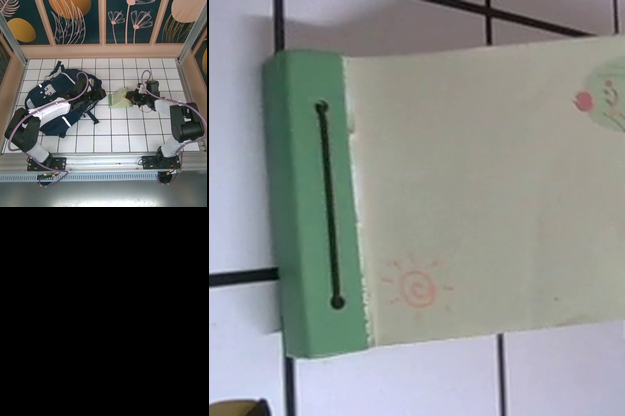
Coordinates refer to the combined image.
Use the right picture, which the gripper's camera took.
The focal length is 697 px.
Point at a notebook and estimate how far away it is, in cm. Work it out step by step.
Pixel: (497, 200)
Opposite edges: (490, 47), (513, 331)
Span in the image = √((513 − 490)² + (331 − 47)²) = 285 px
True span ≈ 8.9 cm
Distance = focal length × true span / span in the image = 697 × 8.9 / 285 = 21.8 cm
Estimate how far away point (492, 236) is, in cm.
21.7
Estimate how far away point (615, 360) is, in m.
0.349
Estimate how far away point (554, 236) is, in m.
0.218
